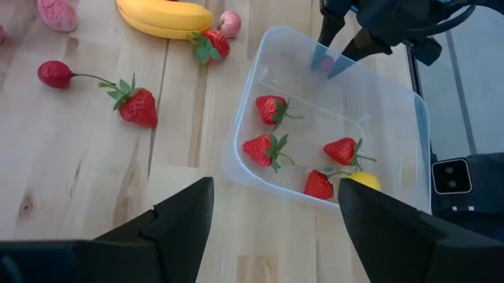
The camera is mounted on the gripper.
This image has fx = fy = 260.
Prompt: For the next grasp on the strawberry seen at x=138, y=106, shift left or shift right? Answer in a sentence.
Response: Measured against the claw, the strawberry seen at x=138, y=106 lies left.

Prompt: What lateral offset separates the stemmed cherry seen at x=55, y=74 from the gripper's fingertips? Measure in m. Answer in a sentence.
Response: The lateral offset of the stemmed cherry seen at x=55, y=74 from the gripper fingertips is 0.173 metres to the left.

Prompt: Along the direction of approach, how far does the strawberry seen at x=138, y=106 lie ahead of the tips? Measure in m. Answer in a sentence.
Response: The fingertips would draw level with the strawberry seen at x=138, y=106 after a forward move of 0.119 metres.

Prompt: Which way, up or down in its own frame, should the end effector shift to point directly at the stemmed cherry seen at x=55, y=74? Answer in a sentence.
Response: For pointing at the stemmed cherry seen at x=55, y=74, the required vertical shift in the gripper's frame is up.

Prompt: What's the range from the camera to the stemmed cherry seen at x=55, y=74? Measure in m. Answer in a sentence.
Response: The camera is separated from the stemmed cherry seen at x=55, y=74 by 0.206 metres.

